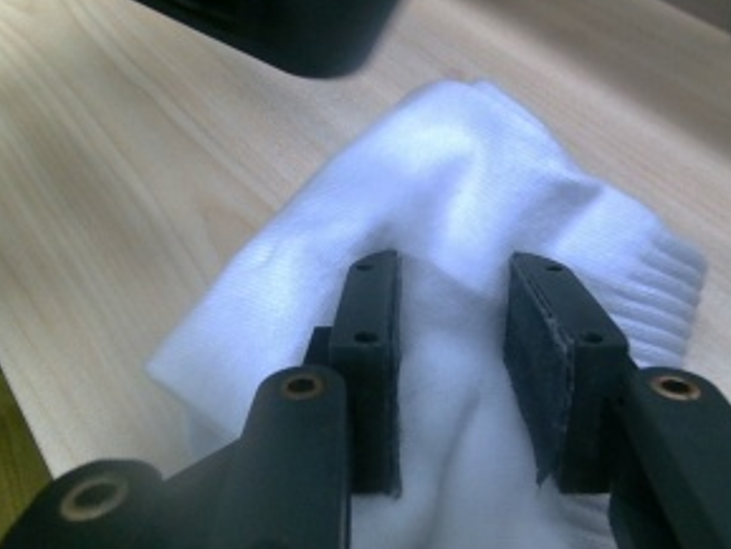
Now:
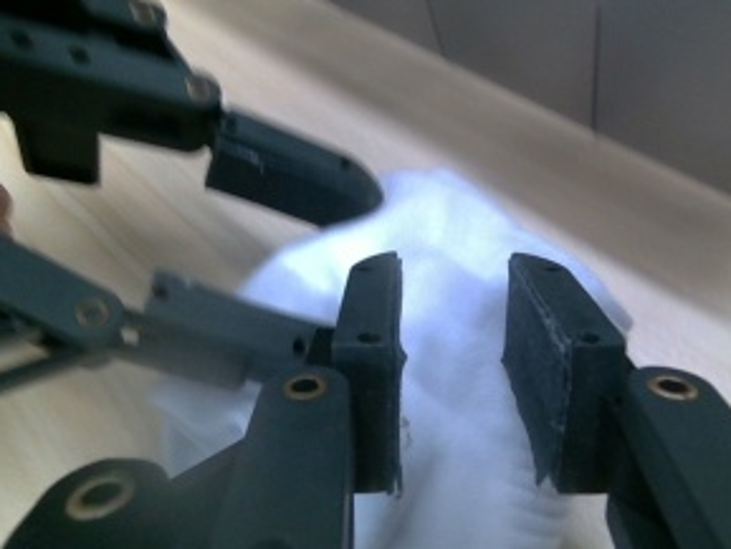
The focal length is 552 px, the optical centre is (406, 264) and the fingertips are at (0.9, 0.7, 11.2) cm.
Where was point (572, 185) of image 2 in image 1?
[702, 91]
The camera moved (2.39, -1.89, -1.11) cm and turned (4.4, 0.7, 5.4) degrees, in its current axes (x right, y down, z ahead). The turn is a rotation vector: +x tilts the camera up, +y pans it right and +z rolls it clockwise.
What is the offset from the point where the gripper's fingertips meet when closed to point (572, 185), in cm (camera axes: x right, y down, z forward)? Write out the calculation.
Same point in image 1: (702, 91)
Lens distortion: small
Corrected for the turn = (702, 91) rotated by (-4.4, -0.7, -5.4) degrees = (672, 112)
Disparity in x = 672 - 572 = 100 px
Pixels from centre = 672 - 406 = 266 px
Depth = (focal length × move right - pixels from centre × move ahead) / disparity = (552 × 2.39 - 266 × (-1.11)) / 100 = (1319.28 - (-295.26)) / 100 = 1614.54 / 100 = 16.1 cm
Right of the camera = (x - centre x) × depth / focal length = (572 - 406) × 16.1 / 552 = 4.8 cm
Down from the camera = (y - centre y) × depth / focal length = (185 - 264) × 16.1 / 552 = -2.3 cm
Offset = (right, down, depth) - fingertips = (4.8, -2.3, 16.1) - (0.9, 0.7, 11.2) = (3.9, -3.0, 4.9) cm
Is that point where the fingertips would close? no
